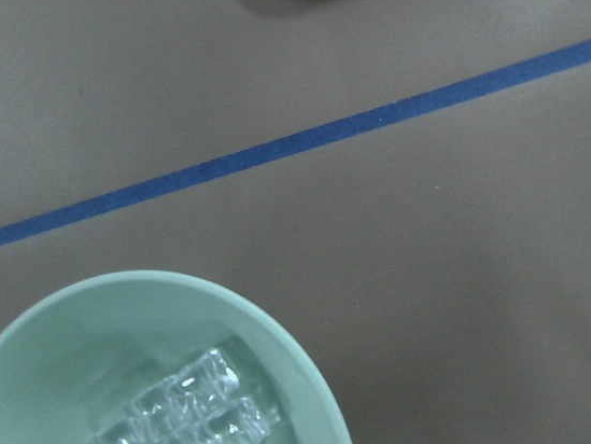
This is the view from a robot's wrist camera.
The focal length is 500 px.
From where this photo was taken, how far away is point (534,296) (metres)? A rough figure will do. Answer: Looks like 0.21 m.
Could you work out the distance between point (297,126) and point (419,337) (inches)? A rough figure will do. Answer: roughly 4 in
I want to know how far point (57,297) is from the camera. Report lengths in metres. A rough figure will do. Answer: Looks like 0.19 m.
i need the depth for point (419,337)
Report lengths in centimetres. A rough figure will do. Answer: 21 cm, roughly.
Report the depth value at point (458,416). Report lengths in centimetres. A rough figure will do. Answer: Close to 21 cm.
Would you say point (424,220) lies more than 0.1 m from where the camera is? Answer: yes
